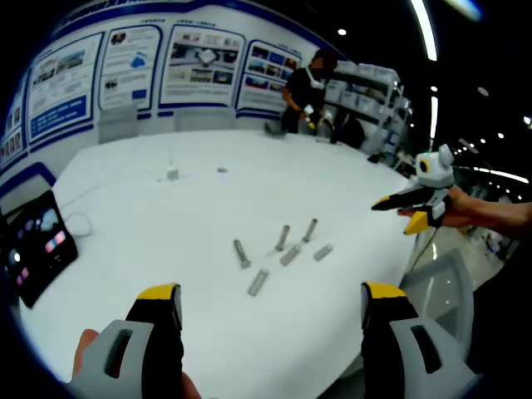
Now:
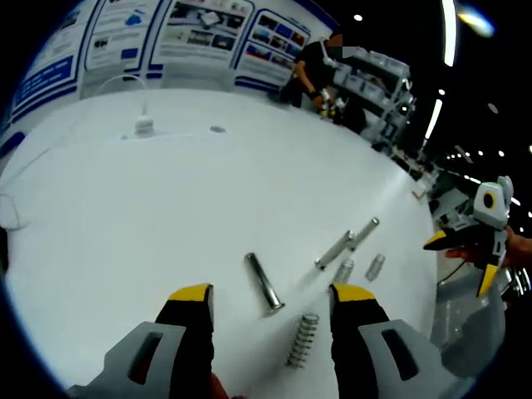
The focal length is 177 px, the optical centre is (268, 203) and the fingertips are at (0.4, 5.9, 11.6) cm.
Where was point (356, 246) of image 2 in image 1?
[309, 238]
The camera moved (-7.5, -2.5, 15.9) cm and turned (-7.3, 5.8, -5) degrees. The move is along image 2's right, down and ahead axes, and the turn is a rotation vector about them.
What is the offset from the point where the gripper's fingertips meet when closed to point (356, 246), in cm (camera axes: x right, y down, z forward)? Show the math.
Same point in image 1: (309, 238)
Lens distortion: too large to triangulate
Depth by eye ≈ 21.8 cm
Right of the camera ≈ 12.0 cm
Down from the camera ≈ 5.9 cm
Offset = (right, down, depth) - fingertips = (12.0, 5.9, 21.8) - (0.4, 5.9, 11.6) = (11.6, 0.0, 10.2) cm
Between the fingers? no
